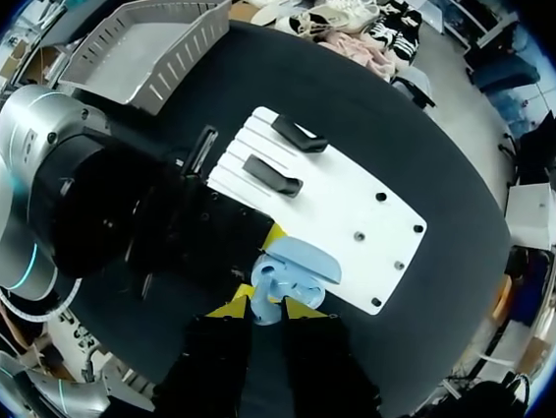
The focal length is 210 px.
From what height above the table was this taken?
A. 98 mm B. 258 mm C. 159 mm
B
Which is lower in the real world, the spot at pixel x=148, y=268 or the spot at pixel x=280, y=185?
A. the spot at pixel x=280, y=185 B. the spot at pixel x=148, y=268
A
